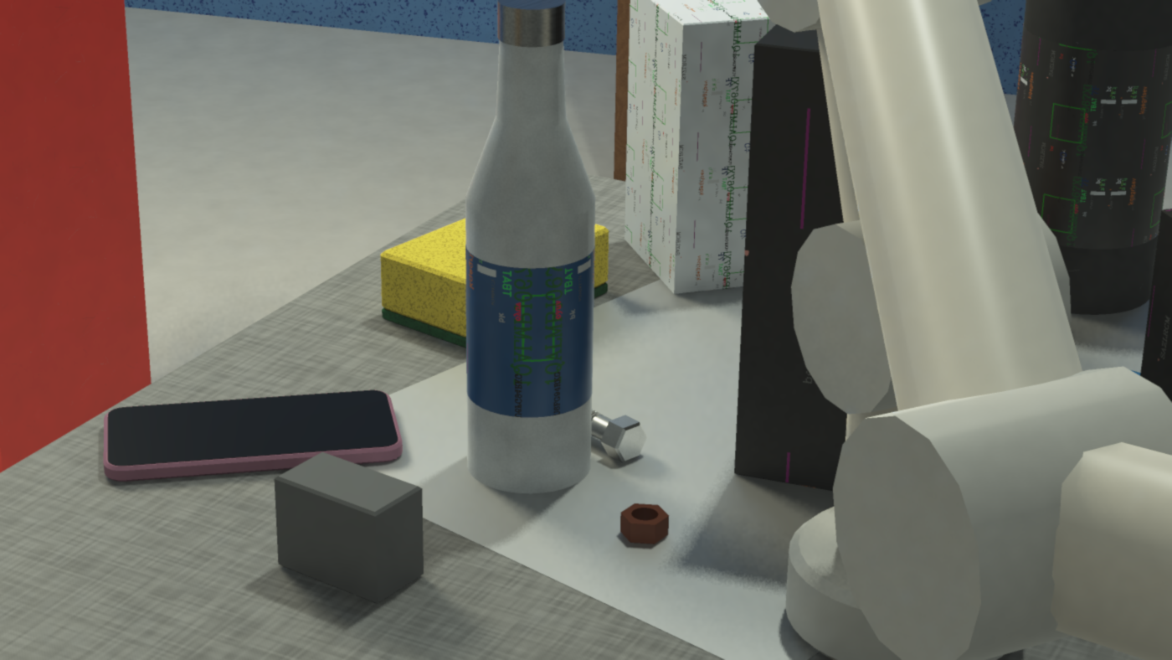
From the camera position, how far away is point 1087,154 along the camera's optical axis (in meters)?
1.213

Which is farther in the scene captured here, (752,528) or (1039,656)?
(752,528)

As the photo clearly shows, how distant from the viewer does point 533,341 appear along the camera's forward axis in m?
1.010

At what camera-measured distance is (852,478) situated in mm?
659

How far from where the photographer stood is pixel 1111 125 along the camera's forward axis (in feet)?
3.952

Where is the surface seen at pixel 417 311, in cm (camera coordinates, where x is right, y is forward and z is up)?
(-9.3, 120.9, 1.0)

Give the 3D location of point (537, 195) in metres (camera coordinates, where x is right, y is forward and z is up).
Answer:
(-0.022, 0.985, 0.060)

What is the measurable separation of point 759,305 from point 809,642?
0.587 ft

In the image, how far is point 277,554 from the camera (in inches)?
38.77

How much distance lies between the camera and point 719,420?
111.7 cm

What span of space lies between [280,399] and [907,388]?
502 millimetres

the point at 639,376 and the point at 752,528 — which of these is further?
the point at 639,376

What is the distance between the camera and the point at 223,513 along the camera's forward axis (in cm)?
101.9

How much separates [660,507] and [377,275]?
1.117ft

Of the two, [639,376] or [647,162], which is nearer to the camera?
[639,376]

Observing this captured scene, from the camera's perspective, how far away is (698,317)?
1.238 meters

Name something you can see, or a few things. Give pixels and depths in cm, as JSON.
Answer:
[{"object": "phone", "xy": [248, 435], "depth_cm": 107.5}, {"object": "block", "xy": [349, 527], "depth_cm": 94.0}]

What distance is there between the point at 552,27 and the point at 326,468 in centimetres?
21.8
